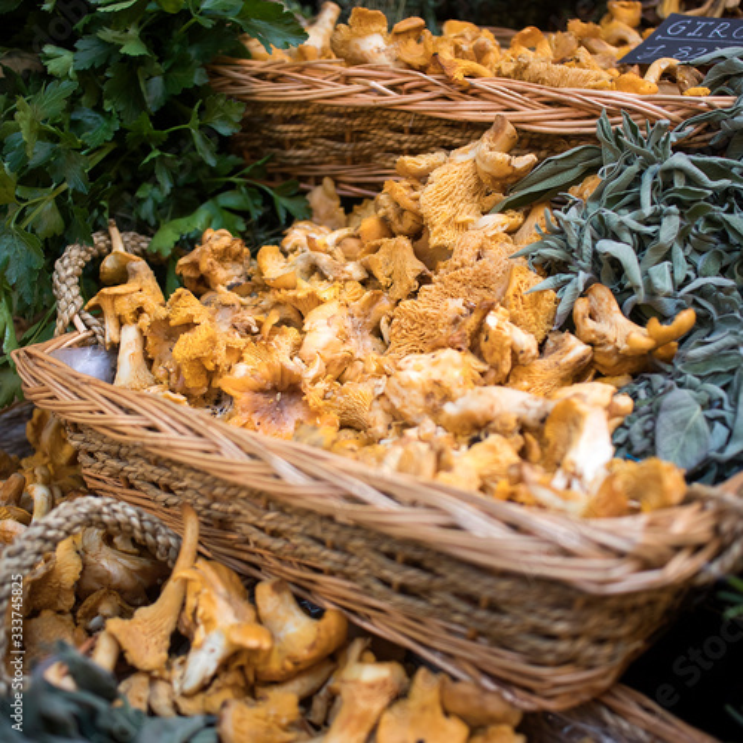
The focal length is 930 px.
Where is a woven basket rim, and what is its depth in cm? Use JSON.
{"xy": [446, 94], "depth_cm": 57.9}
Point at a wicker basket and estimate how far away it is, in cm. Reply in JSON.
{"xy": [412, 118], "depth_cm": 59.6}
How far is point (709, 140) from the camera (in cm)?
52.8
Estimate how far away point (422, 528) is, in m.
0.386
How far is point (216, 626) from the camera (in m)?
0.421
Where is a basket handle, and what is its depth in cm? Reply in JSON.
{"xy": [75, 272], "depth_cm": 56.5}
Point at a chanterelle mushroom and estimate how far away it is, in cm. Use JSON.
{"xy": [161, 612], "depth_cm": 43.7}
